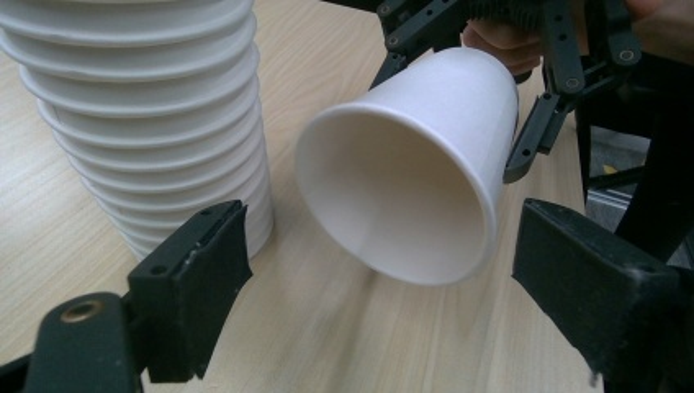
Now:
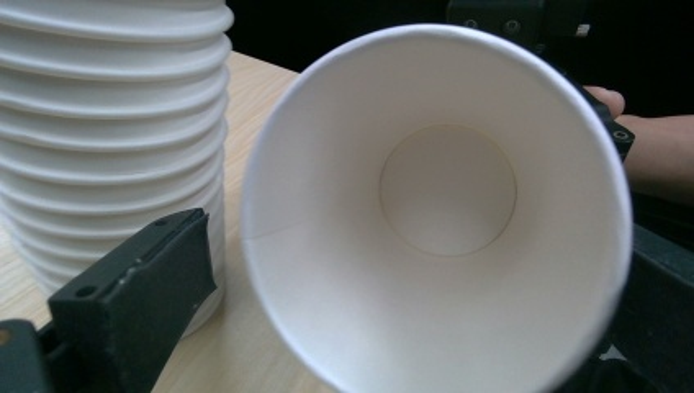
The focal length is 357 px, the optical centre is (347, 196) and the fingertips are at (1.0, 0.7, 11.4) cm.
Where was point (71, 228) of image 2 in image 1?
[138, 184]
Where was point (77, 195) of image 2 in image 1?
[138, 156]
